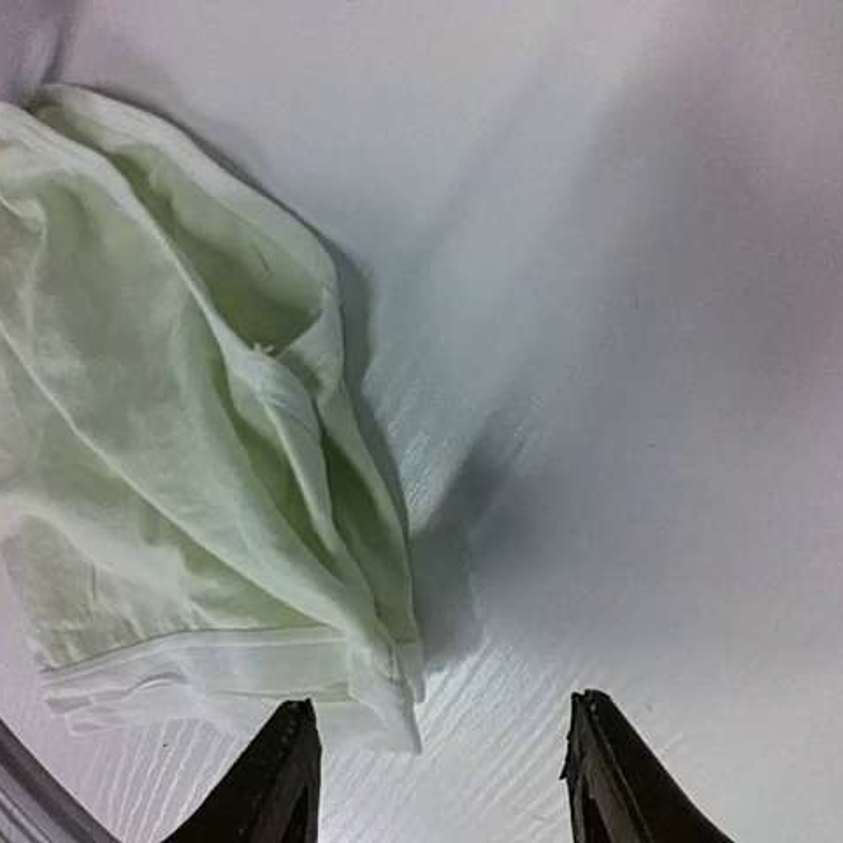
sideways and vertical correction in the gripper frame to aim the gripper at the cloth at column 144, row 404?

left by 7.1 cm, up by 3.3 cm

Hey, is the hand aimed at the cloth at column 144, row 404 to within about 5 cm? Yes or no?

no

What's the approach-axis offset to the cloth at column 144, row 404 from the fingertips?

about 6.2 cm

